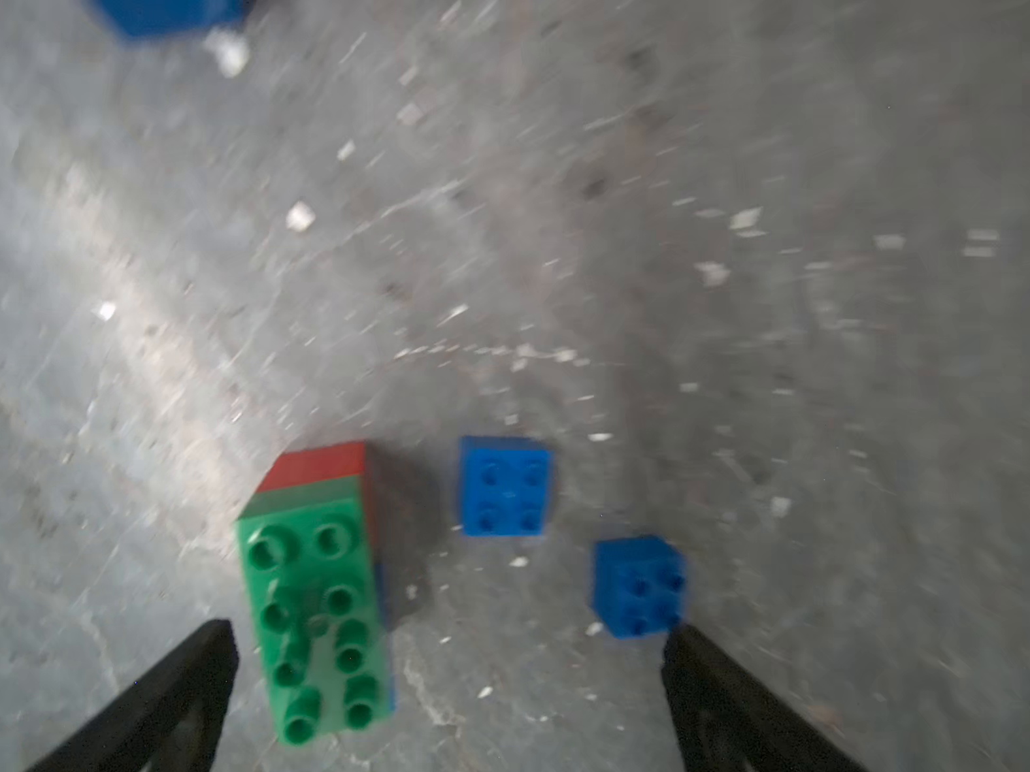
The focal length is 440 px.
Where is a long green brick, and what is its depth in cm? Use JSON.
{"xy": [317, 611], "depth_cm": 11.8}
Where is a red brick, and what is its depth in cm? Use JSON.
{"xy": [319, 466], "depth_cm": 14.7}
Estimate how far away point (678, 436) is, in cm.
19.5
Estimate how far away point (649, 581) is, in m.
0.177
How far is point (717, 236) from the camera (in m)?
0.185
